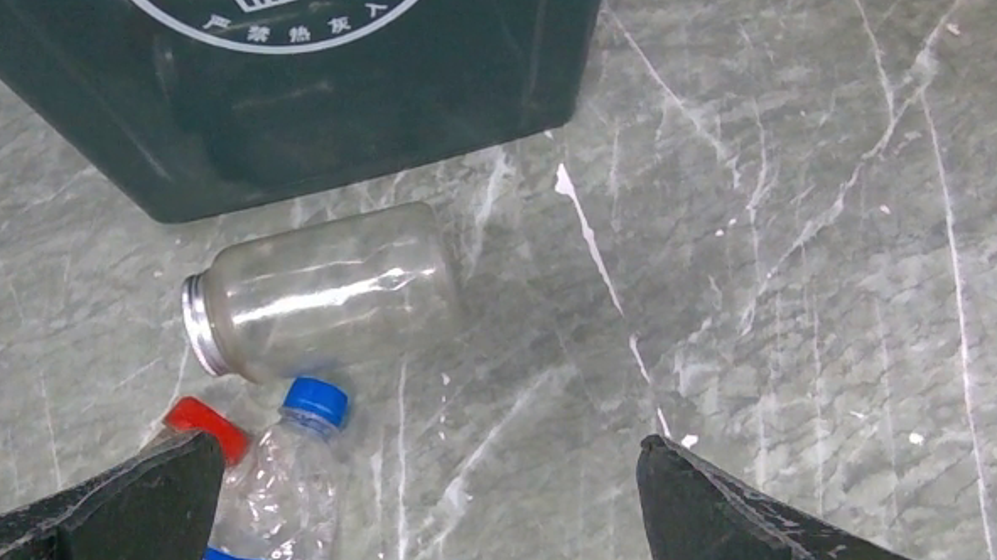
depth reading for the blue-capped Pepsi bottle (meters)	0.364
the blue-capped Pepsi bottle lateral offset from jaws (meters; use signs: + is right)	-0.084
